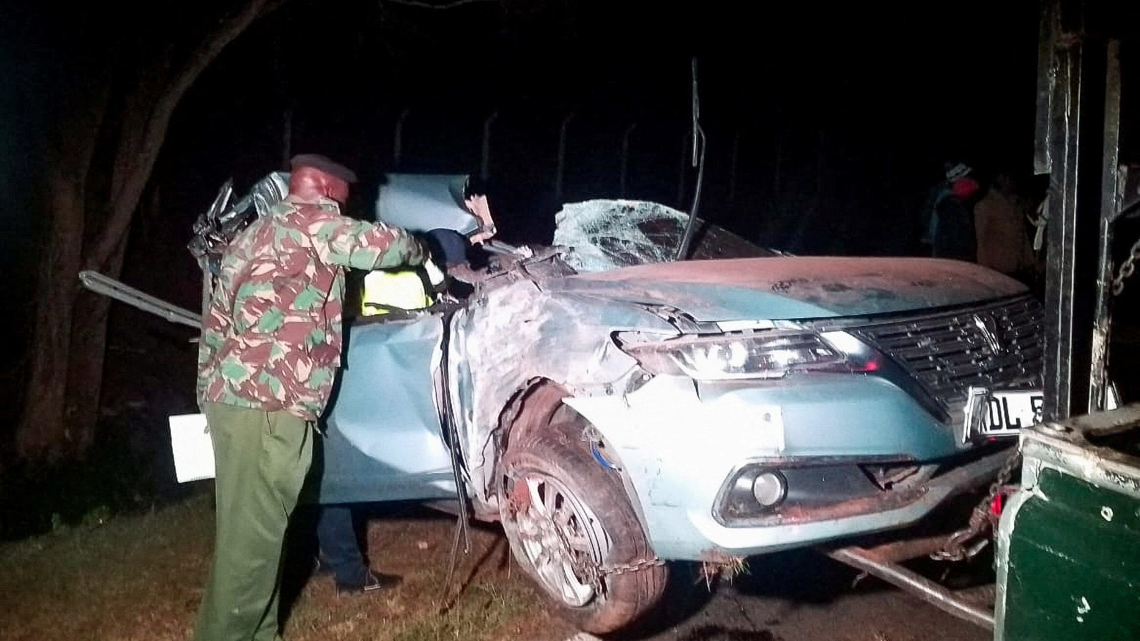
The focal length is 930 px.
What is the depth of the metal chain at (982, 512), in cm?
272.1
